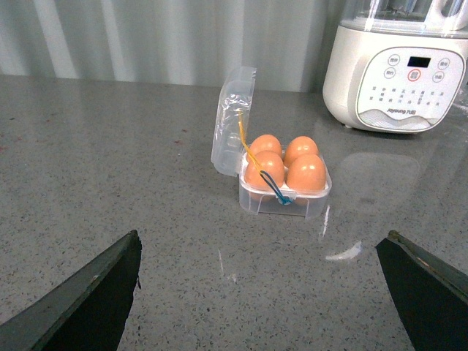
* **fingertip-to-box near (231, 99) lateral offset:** Left 0.4 inches.
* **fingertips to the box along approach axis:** 7.8 inches.
